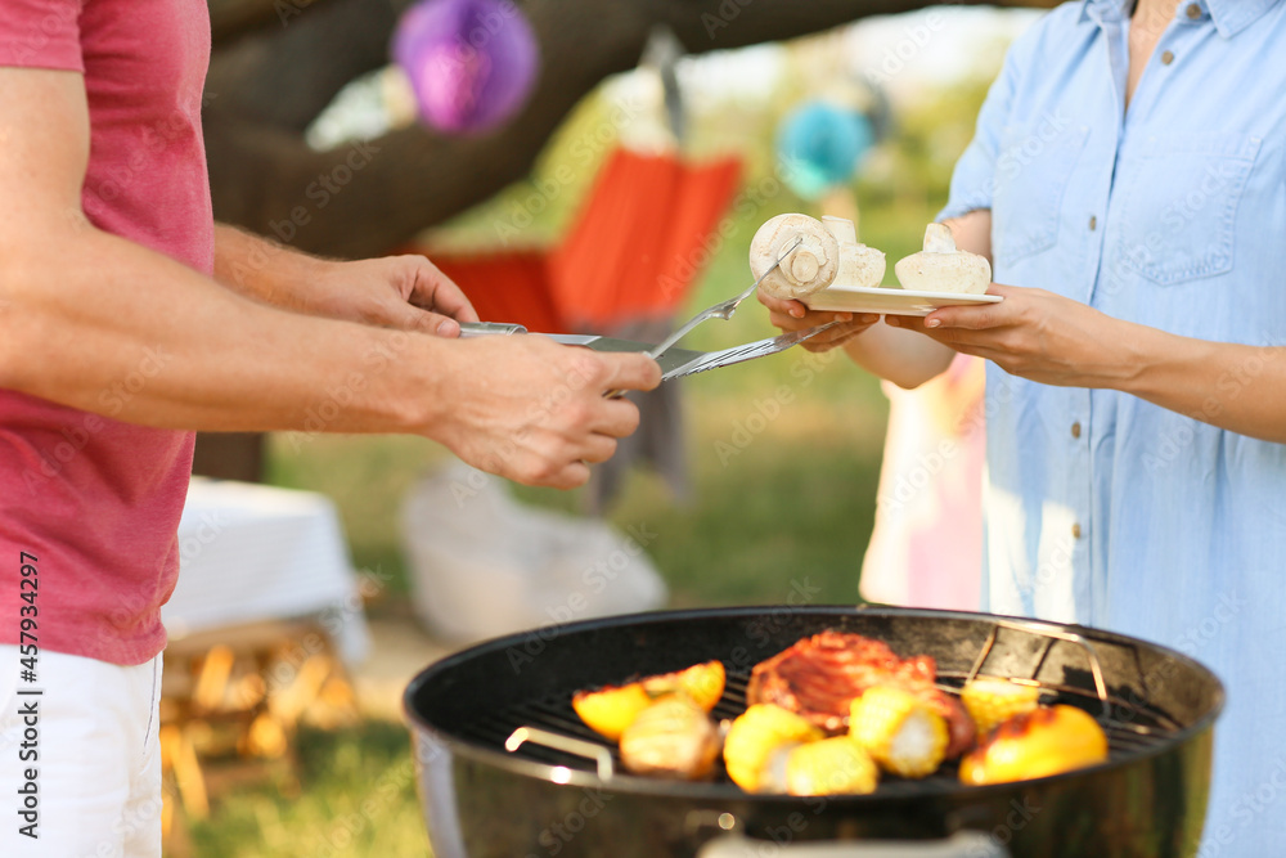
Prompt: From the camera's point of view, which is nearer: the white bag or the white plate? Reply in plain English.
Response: The white plate is closer.

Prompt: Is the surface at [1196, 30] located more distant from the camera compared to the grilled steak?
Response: Yep.

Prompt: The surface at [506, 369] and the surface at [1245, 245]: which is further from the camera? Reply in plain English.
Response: I think the surface at [1245, 245].

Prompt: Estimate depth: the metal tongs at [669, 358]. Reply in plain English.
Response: 1.51 m.

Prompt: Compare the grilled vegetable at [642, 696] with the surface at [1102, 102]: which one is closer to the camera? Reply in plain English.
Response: The grilled vegetable at [642, 696] is the nearer one.

